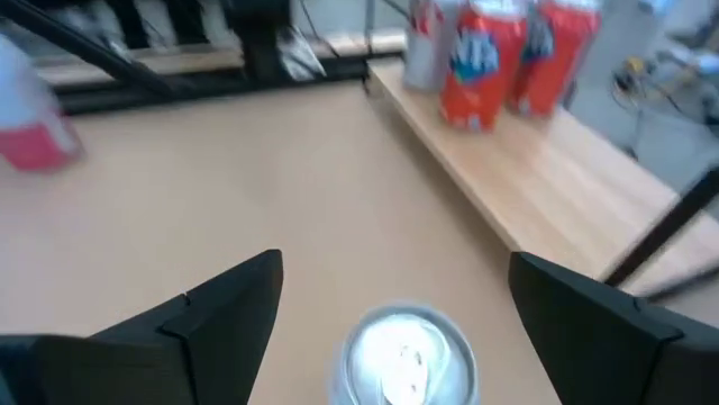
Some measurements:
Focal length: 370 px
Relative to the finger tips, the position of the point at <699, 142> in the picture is higher.
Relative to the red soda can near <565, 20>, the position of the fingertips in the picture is lower.
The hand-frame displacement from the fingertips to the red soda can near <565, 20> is 185 mm to the right, 99 mm up and 298 mm forward.
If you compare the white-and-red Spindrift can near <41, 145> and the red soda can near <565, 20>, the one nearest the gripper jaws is the red soda can.
